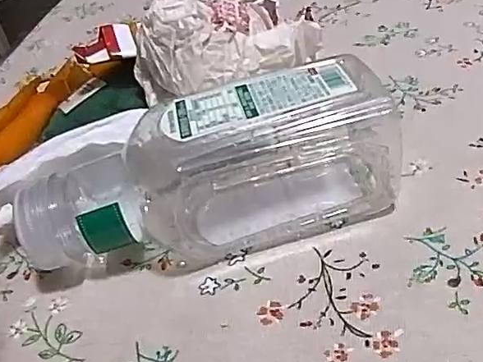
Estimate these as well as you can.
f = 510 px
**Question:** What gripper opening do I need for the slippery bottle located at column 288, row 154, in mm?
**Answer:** About 67 mm.

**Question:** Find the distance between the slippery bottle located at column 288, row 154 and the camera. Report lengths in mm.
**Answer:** About 190 mm.

